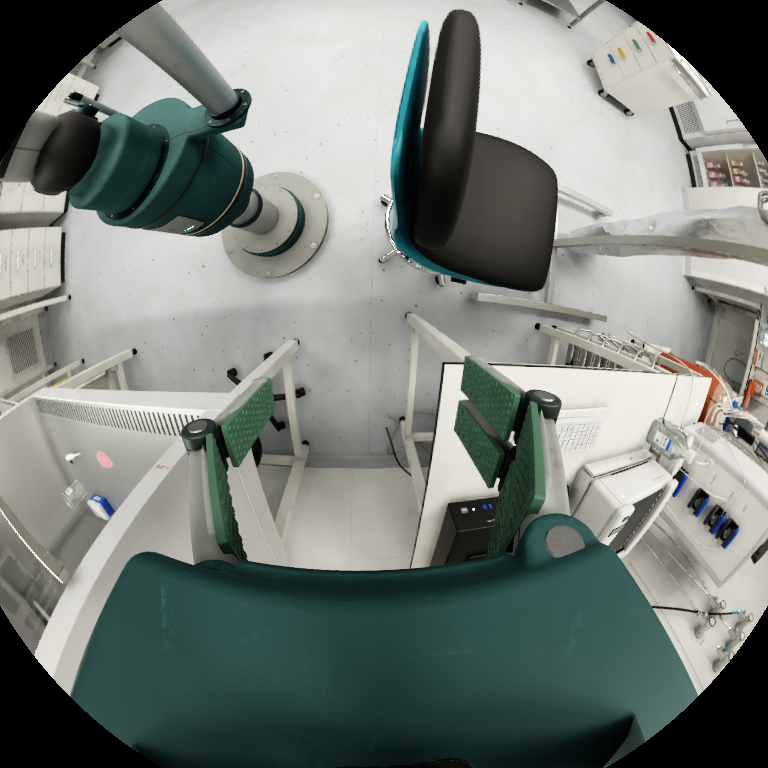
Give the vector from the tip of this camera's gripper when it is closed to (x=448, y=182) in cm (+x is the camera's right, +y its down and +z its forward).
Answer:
(7.5, -21.2, 3.3)

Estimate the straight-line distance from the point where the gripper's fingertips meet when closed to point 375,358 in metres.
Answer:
1.222

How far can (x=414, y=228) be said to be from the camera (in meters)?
0.479

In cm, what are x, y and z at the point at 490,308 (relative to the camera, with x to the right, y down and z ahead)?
(57.3, -40.6, 132.3)

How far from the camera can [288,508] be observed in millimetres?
1032

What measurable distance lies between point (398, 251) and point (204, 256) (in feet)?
3.427

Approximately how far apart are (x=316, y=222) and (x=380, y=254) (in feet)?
1.144

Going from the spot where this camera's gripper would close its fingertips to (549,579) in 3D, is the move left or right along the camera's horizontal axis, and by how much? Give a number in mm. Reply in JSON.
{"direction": "right", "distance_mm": 41}

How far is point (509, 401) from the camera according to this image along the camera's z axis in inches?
4.80

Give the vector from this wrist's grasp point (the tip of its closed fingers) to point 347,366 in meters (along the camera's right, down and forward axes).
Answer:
(-0.180, -0.104, 1.219)

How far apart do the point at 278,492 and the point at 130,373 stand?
4.563 feet

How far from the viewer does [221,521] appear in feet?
0.206

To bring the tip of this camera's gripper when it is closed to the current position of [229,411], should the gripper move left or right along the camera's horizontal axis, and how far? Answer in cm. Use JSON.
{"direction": "left", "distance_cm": 7.1}

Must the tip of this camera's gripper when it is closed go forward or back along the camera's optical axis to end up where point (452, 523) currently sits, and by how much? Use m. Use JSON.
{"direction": "forward", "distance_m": 0.370}

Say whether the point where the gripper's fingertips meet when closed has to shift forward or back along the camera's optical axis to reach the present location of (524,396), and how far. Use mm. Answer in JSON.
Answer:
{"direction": "back", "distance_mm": 51}

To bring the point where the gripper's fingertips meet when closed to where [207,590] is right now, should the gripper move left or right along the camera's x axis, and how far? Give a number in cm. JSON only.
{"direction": "left", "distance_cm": 1.8}

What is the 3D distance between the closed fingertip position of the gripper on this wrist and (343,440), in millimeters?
1446

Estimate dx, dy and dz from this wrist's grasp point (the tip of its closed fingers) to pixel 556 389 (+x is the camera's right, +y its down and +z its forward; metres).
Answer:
(0.392, 0.000, 0.330)

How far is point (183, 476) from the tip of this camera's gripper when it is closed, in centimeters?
40.6

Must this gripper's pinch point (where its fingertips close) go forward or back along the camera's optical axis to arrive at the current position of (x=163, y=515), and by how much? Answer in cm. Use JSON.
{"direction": "forward", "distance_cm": 10.2}
